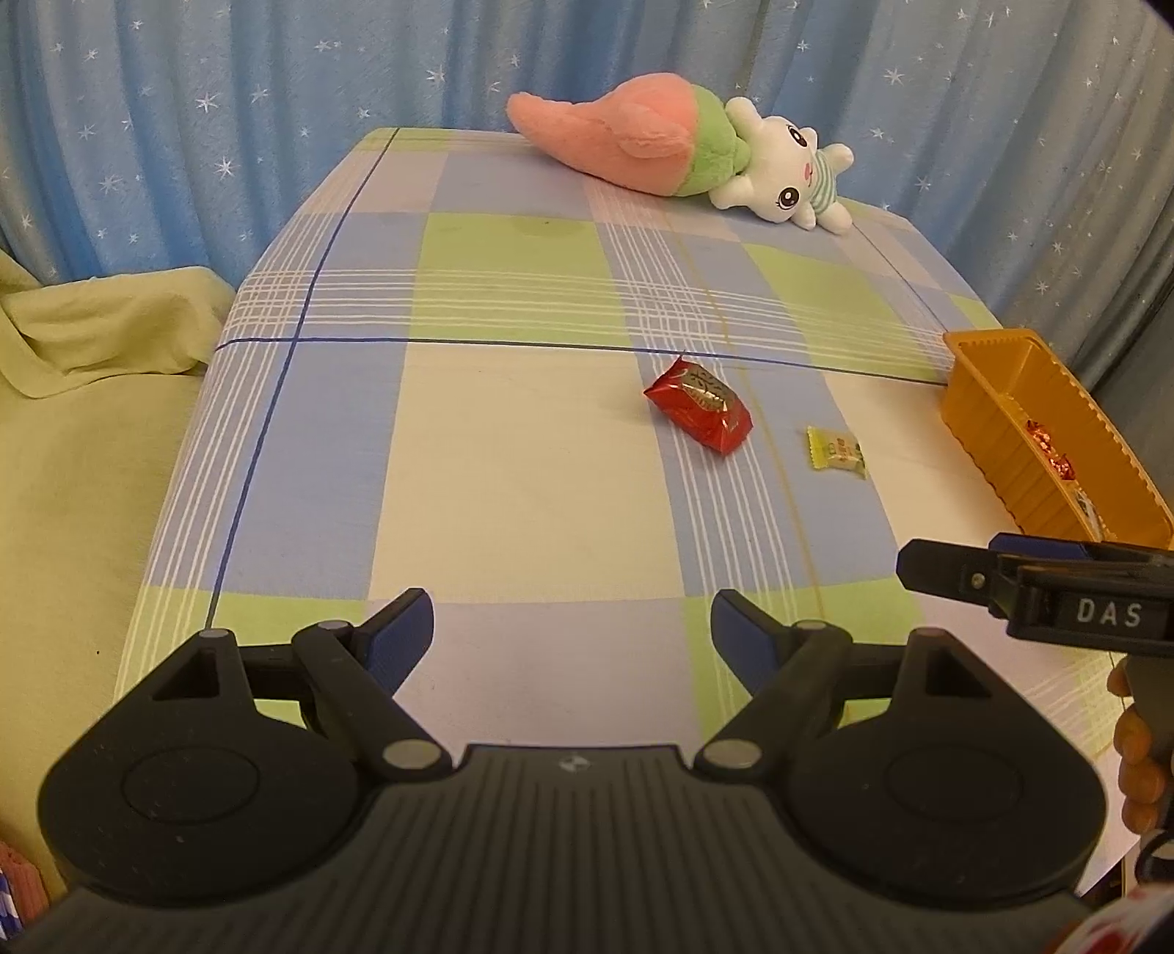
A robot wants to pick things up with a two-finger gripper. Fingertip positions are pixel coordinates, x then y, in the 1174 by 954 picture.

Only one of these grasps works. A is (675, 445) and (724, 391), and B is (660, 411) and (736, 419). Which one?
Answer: A

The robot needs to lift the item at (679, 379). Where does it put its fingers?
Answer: [[645, 379], [746, 459]]

